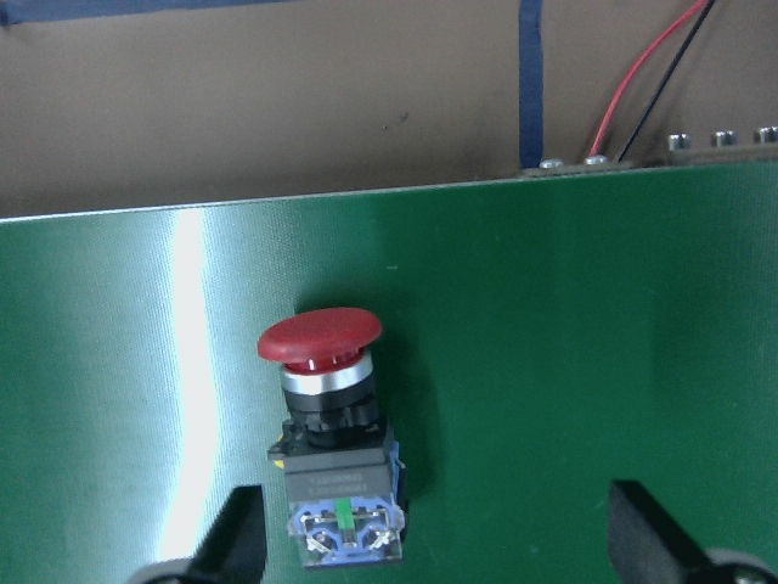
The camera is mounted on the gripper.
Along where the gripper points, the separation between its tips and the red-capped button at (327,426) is 1.5 cm.
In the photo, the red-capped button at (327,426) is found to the left of the gripper.
